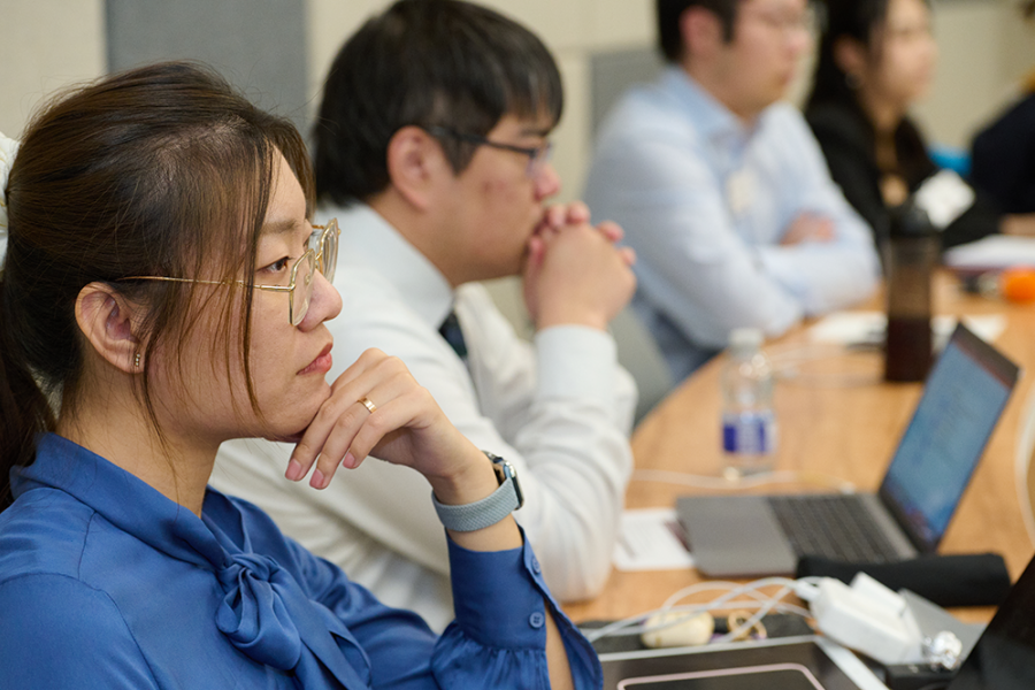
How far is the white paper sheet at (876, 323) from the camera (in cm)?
420.9
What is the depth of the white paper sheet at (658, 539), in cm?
332.7
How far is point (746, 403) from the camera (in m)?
3.546
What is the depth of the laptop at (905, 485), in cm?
331.9
